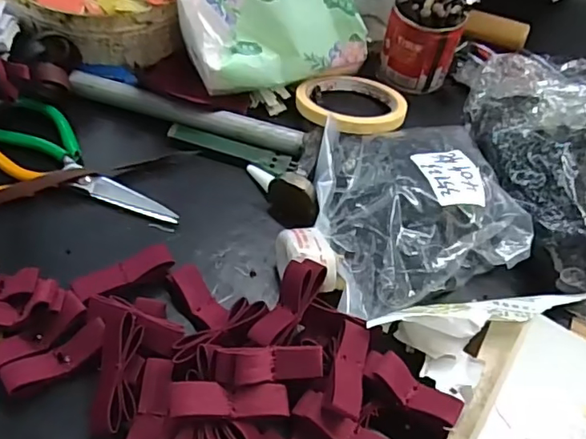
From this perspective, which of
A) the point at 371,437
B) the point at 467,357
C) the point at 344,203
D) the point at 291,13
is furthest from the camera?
the point at 291,13

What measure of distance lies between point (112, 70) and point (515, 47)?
368 millimetres

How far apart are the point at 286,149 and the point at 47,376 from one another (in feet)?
0.79

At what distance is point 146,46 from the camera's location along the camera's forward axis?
489mm

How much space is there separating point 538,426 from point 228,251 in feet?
0.74

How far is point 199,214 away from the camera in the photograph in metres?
0.41

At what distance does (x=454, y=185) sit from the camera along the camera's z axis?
0.38 metres

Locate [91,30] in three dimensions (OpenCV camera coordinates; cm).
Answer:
(-16.7, -15.6, 46.5)

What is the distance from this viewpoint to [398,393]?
31.6 cm

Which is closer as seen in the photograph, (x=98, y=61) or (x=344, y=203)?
(x=344, y=203)

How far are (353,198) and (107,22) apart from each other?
0.25m

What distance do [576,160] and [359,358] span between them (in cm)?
21.4

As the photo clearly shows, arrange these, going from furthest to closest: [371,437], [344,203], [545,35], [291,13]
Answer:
[545,35], [291,13], [344,203], [371,437]

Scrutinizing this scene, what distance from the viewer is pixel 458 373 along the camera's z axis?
0.33 m

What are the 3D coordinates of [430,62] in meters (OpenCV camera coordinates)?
(0.121, -0.137, 0.493)

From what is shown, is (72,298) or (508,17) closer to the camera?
(72,298)

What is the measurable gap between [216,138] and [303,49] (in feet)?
0.34

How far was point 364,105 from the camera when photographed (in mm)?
503

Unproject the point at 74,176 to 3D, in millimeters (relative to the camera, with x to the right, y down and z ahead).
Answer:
(-163, -32, 410)

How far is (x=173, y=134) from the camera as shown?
45.0 cm

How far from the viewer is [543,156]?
0.40 meters

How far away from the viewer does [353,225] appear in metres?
0.39
